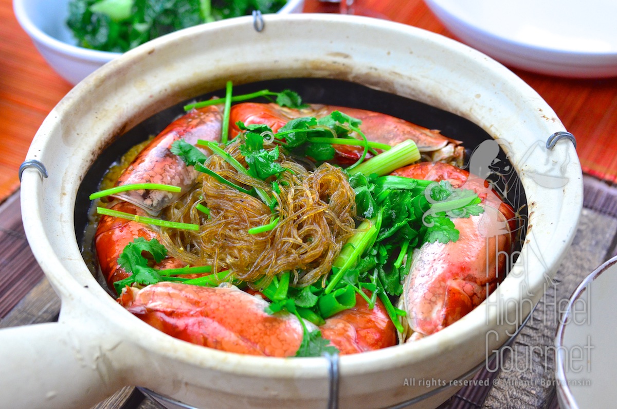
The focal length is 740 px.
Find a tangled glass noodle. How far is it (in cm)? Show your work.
Pixel: (240, 211)
Endpoints: (163, 230), (354, 218)
Span in pixels = √((354 - 163)² + (230 - 218)²) = 191 px
Real span ≈ 7.6 cm
Distance = focal length · real span / span in pixels = 740 · 7.6 / 191 = 29.4 cm
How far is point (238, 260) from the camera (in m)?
0.289
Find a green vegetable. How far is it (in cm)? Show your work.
Pixel: (280, 99)
Endpoints: (184, 105), (299, 97)
Span in pixels = √((299 - 184)² + (105 - 97)²) = 115 px
Real span ≈ 5.7 cm
Distance = focal length · real span / span in pixels = 740 · 5.7 / 115 = 36.7 cm
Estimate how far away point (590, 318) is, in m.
0.287
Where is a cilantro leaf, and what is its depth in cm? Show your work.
Pixel: (260, 157)
Endpoints: (244, 134), (272, 175)
Span in pixels = √((272 - 244)² + (175 - 134)²) = 50 px
Real span ≈ 2.0 cm
Distance = focal length · real span / span in pixels = 740 · 2.0 / 50 = 29.6 cm
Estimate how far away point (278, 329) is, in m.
0.267
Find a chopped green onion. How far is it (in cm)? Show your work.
Pixel: (148, 219)
Endpoints: (96, 211), (198, 229)
Span in pixels = √((198 - 96)² + (229 - 211)²) = 104 px
Real span ≈ 4.3 cm
Distance = focal length · real span / span in pixels = 740 · 4.3 / 104 = 30.6 cm
